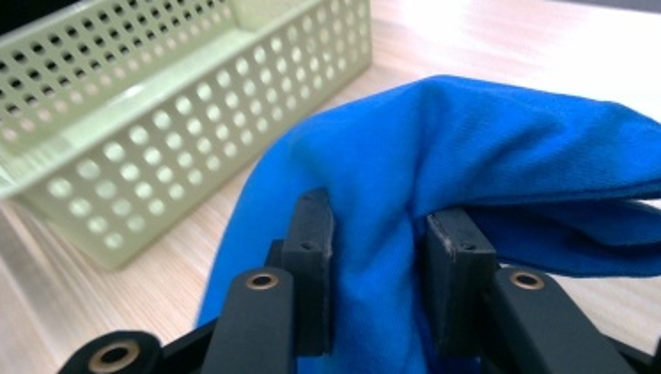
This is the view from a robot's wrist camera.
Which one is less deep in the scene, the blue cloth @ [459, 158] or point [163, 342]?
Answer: The closer one is the blue cloth @ [459, 158].
